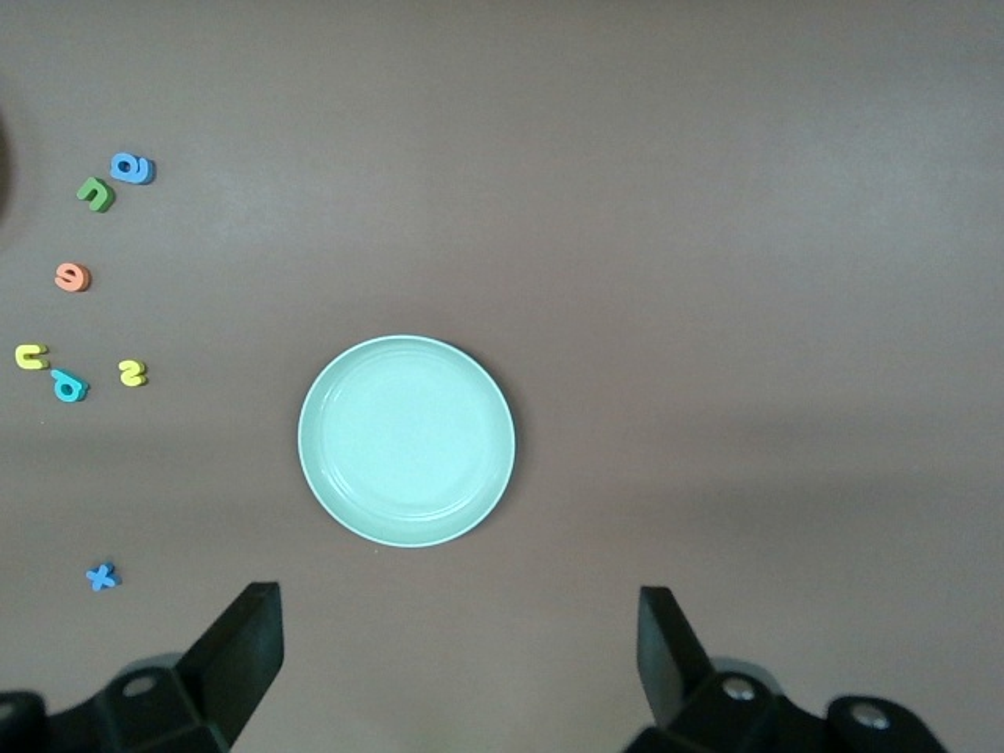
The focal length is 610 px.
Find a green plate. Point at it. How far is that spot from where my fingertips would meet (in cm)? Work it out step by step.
Where the fingertips would meet: pixel (466, 600), depth ≈ 16.4 cm
Green plate: pixel (405, 441), depth ≈ 57.5 cm
Forward = object depth - fingertip depth = 57.5 - 16.4 = 41.1 cm
Right of the fingertips ≈ -8.4 cm
Down from the fingertips ≈ 0.0 cm
Distance = sqrt(forward^2 + right^2 + down^2) = sqrt(41.1^2 + (-8.4)^2 + 0.0^2) = 41.9 cm
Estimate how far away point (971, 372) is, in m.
0.553
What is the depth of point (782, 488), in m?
0.575
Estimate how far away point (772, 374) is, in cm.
55.9
